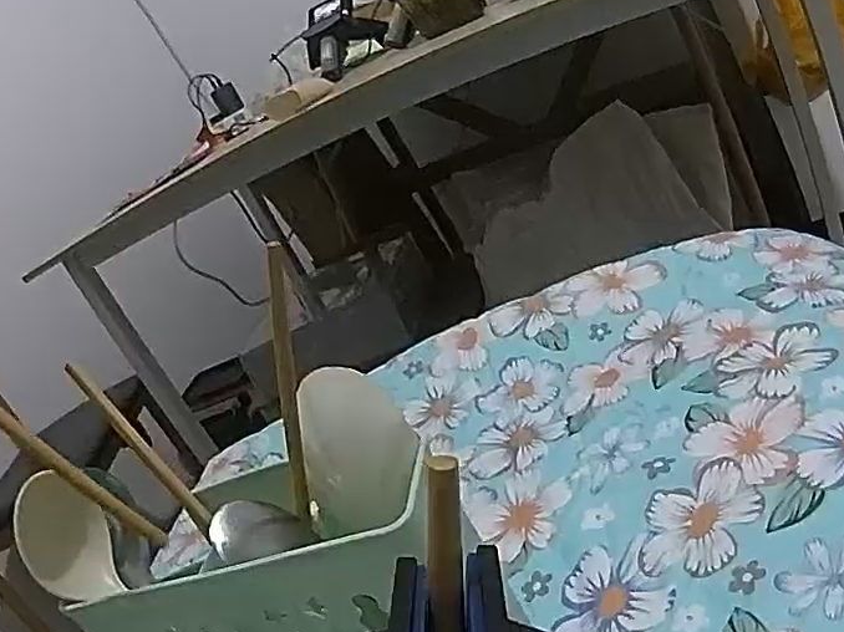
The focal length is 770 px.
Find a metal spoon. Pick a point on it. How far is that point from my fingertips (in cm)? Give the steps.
Where the fingertips would meet: at (445, 604), depth: about 12.9 cm
Metal spoon: at (249, 529), depth: about 28.5 cm
Forward = object depth - fingertip depth = 28.5 - 12.9 = 15.6 cm
Right of the fingertips: about -7.4 cm
Down from the fingertips: about 1.6 cm
Distance = sqrt(forward^2 + right^2 + down^2) = sqrt(15.6^2 + (-7.4)^2 + 1.6^2) = 17.3 cm
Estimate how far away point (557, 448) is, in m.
0.467
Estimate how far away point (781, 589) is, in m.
0.300
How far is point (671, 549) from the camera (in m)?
0.350
